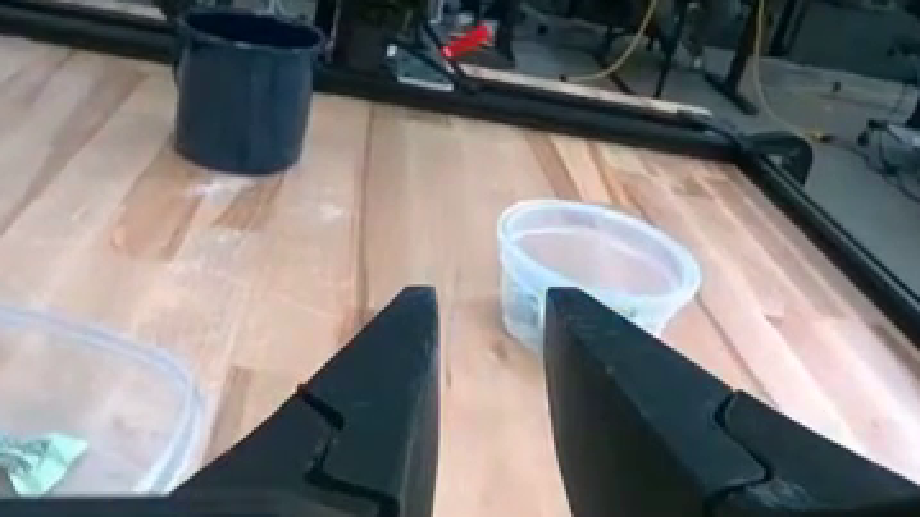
the black mug width, estimated - 3.3 in.
